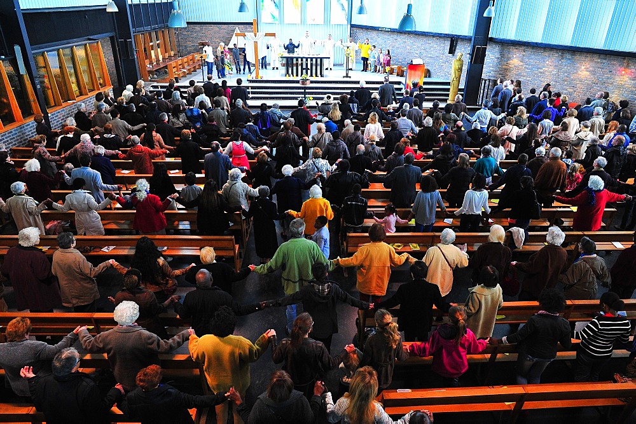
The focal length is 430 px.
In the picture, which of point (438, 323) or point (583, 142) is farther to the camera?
point (583, 142)

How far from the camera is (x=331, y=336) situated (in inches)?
171

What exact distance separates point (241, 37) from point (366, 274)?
17.4 meters

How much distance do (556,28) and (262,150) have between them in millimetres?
12001

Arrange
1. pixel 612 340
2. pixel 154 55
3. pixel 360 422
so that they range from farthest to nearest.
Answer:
pixel 154 55 → pixel 612 340 → pixel 360 422

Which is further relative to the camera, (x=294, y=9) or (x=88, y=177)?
(x=294, y=9)

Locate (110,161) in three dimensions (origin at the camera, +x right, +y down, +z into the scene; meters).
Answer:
(-3.97, -0.98, 8.24)

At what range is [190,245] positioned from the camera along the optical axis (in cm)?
617

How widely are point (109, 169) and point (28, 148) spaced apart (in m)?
3.89

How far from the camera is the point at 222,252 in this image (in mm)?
6203

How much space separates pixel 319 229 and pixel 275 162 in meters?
5.41

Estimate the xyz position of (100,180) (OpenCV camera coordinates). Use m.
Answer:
(-3.33, -0.48, 6.60)

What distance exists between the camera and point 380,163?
27.4 ft

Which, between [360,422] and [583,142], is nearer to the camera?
[360,422]

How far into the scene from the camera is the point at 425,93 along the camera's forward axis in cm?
1781

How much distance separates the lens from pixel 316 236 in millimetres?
5418

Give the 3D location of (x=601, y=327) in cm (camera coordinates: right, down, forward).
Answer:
(266, 109, 404)

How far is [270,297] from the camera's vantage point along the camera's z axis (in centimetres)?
602

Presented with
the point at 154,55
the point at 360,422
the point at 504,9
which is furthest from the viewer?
the point at 154,55

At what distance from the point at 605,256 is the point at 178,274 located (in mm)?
6765

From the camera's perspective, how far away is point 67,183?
7359 millimetres

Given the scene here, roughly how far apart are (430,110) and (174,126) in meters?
7.08

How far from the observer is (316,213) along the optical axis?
5.89m
